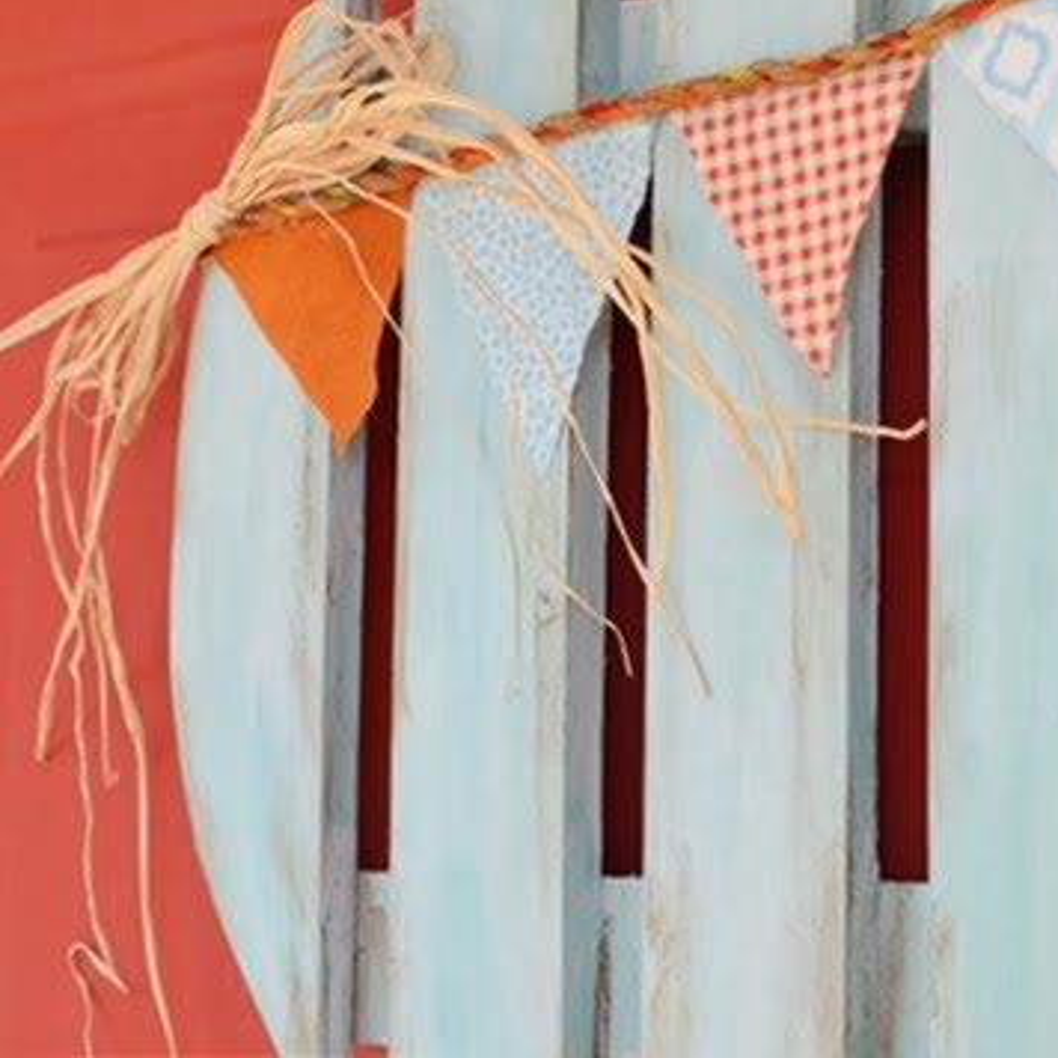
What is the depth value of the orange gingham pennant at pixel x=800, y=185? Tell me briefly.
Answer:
I'd estimate 1.61 meters.
